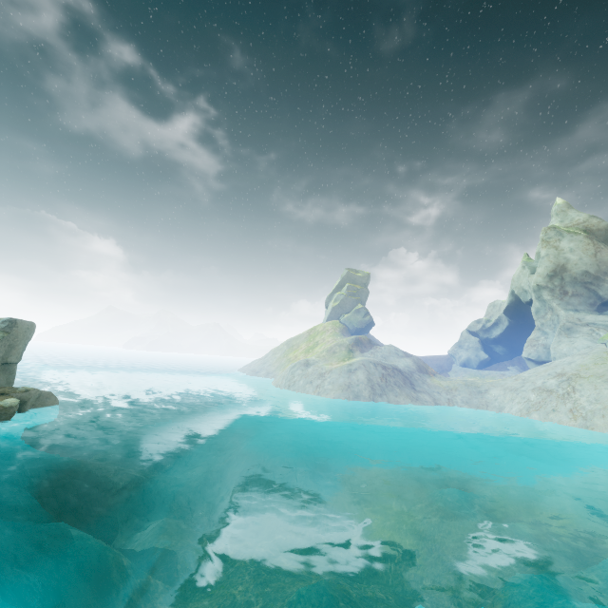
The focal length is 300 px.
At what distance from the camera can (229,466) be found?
86.6ft

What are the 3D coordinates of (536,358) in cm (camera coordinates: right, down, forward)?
(3352, 788, 4388)

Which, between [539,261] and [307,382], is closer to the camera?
[307,382]

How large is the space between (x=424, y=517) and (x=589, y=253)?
45848 mm

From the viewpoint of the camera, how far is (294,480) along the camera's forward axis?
76.0 feet

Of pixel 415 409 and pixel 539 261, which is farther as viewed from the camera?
pixel 539 261

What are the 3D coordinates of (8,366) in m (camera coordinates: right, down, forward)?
(-19.26, 4.05, 19.78)

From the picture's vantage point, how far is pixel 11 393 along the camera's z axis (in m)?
16.7

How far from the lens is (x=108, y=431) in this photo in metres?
41.5

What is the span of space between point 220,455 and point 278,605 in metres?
18.2

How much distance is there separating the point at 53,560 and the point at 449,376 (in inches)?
2386

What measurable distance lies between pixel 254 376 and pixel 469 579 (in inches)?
1799

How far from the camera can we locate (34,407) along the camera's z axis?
17953 mm

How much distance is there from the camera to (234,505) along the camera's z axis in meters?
22.9

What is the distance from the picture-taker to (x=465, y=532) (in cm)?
1752

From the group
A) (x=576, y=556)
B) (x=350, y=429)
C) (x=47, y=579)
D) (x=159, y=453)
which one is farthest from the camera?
(x=159, y=453)

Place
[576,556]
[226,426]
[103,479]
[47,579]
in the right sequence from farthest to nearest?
[226,426] > [103,479] > [576,556] > [47,579]

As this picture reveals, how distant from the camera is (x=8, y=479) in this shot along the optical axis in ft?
48.2

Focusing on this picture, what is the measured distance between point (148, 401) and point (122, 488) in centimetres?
3604

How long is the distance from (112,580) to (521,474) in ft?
82.3

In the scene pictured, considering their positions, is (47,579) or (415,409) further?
(415,409)

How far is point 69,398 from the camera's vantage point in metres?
54.9

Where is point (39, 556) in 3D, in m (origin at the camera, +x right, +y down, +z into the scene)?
(-8.76, 8.35, 10.06)
